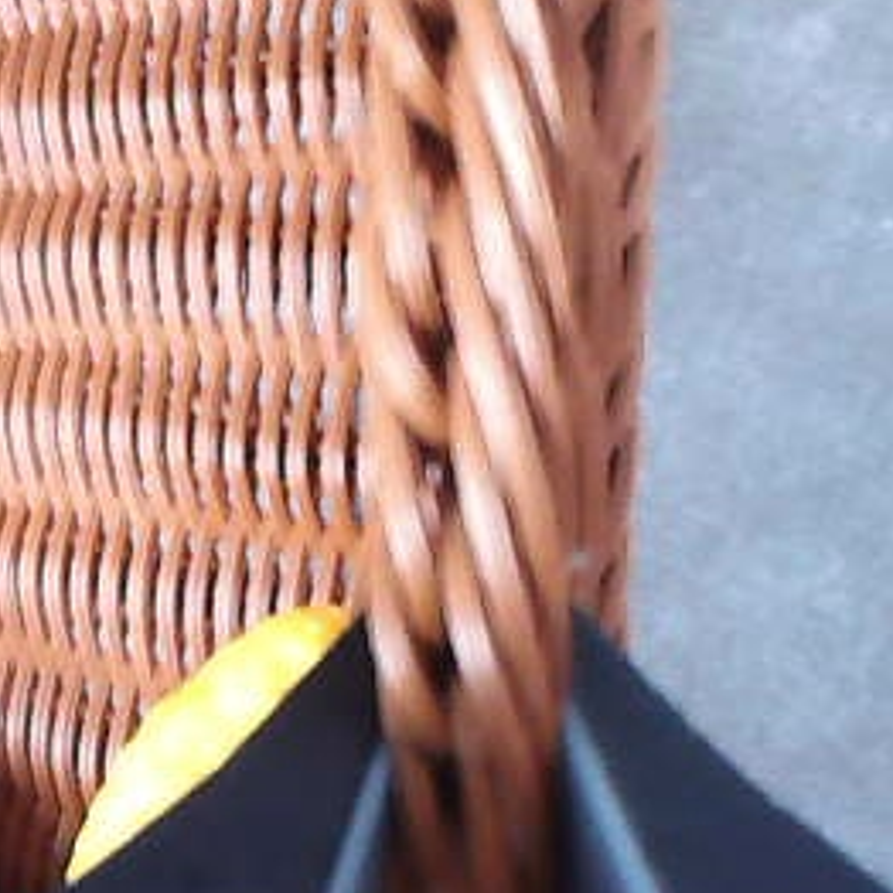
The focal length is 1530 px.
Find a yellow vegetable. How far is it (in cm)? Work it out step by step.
Pixel: (209, 717)
Edges: (72, 851), (315, 607)
Size in the image = sqrt((315 - 72)^2 + (851 - 607)^2) = 344 px
Physical size: about 3.9 cm
Depth = focal length * physical size / size in the image = 1530 * 3.9 / 344 = 17.3 cm
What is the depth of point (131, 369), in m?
0.21
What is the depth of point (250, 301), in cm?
20.0
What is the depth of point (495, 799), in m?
0.10
